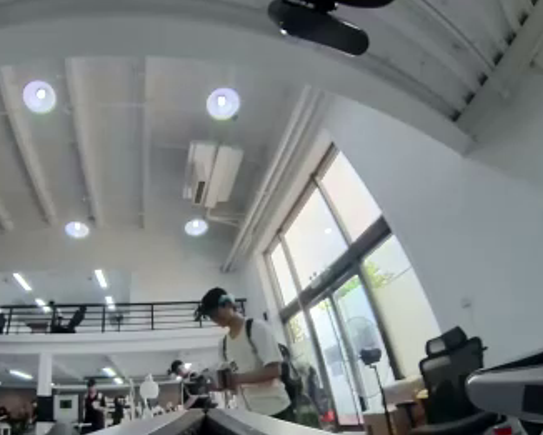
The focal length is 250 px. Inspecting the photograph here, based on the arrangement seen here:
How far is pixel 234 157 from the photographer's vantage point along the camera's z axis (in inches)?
193.57

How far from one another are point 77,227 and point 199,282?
10.553 feet

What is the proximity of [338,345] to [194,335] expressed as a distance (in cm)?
318.8

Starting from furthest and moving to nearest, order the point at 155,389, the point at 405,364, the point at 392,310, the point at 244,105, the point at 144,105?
the point at 244,105 > the point at 144,105 > the point at 392,310 > the point at 405,364 > the point at 155,389

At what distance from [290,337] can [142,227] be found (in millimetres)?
4701

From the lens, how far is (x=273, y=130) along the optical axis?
210.83 inches

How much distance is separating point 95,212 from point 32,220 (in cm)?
190.9

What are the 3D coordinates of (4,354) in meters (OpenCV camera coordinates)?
(-5.600, 2.623, 2.835)

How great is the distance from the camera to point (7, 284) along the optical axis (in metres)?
3.91

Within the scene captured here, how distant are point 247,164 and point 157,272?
3.36 metres

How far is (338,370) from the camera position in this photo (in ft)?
12.26

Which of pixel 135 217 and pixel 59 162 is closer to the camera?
pixel 59 162

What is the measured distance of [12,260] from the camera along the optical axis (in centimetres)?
398.3

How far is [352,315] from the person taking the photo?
379.7 centimetres

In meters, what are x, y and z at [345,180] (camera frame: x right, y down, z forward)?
(1.182, -0.598, 4.252)

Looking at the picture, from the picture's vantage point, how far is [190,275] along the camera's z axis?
6.03 meters

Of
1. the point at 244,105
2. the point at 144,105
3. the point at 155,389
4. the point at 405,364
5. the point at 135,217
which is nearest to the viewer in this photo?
the point at 155,389

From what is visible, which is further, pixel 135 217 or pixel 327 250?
pixel 135 217

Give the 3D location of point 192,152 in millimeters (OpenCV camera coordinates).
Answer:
(-1392, -1243, 4579)

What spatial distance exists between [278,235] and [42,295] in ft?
20.80

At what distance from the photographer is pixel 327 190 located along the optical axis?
467.3 centimetres

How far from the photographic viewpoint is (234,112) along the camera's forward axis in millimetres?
3993

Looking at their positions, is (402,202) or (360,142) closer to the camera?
(402,202)
